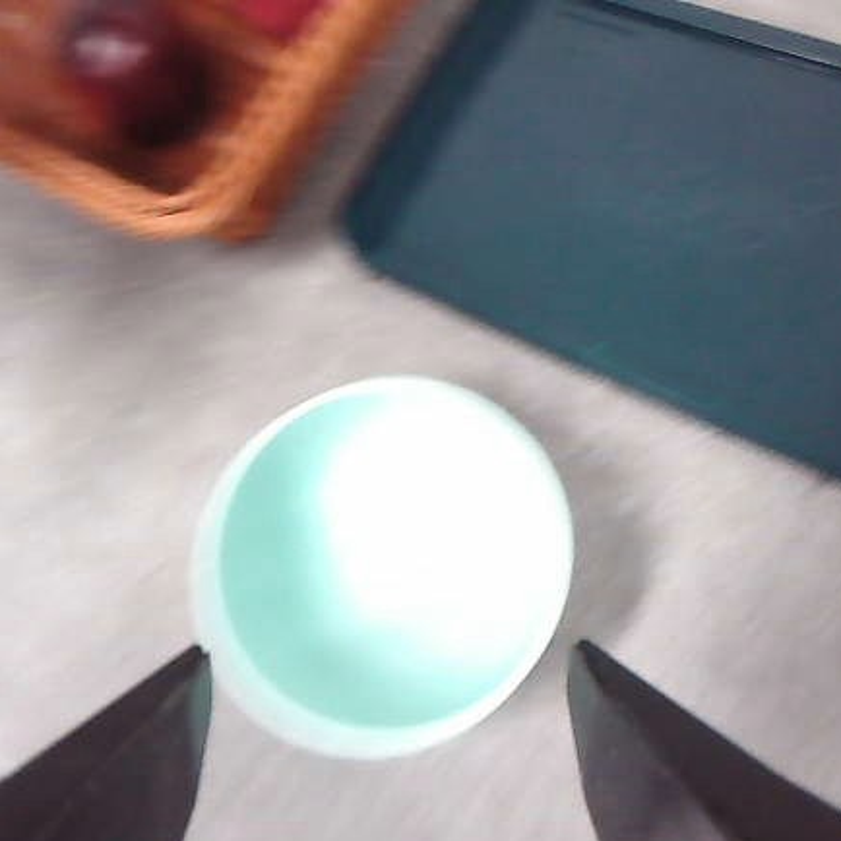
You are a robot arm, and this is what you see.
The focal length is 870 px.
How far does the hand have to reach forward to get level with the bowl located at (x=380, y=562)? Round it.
0.18 metres
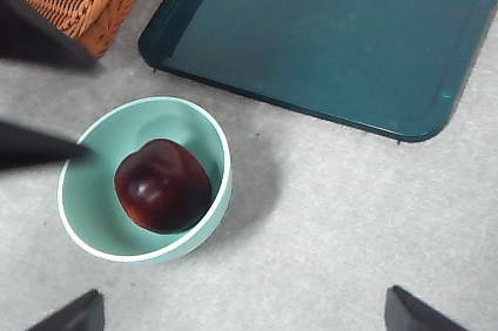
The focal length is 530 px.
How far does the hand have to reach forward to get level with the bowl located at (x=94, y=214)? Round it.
0.22 metres
